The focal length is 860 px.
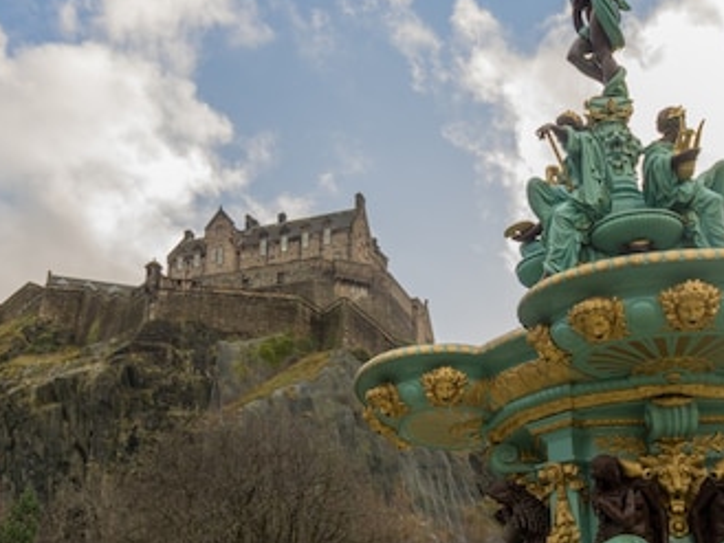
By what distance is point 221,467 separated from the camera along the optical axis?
2690 cm

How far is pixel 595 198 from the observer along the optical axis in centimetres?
671

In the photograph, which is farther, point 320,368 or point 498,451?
point 320,368

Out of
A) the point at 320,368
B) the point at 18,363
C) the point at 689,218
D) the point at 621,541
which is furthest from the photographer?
the point at 18,363

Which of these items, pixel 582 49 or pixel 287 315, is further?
pixel 287 315

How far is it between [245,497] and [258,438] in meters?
5.64

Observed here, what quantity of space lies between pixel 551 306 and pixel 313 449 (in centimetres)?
2530

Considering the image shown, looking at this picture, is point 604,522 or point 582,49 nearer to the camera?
point 604,522

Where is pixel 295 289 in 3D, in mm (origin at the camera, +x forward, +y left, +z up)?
(73627, 5662, -1557)

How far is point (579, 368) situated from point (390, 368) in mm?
1319

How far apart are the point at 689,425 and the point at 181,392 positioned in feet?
187

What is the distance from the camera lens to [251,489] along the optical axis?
80.7 ft

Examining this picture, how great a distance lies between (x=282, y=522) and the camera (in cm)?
2376

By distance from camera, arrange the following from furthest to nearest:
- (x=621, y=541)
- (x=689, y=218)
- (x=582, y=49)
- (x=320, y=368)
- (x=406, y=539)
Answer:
(x=320, y=368)
(x=406, y=539)
(x=582, y=49)
(x=689, y=218)
(x=621, y=541)

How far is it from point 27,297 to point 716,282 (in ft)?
256

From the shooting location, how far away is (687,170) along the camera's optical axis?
6.80 m

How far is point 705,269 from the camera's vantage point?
4632 millimetres

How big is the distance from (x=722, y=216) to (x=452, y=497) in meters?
48.1

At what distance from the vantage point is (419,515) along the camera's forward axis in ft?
156

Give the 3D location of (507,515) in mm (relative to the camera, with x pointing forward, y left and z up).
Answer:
(6479, -1103, -1860)

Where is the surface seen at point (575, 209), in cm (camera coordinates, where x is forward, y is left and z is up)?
(667, -163, 47)

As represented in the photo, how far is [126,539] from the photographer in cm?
2868

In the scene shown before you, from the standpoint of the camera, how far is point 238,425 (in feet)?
113
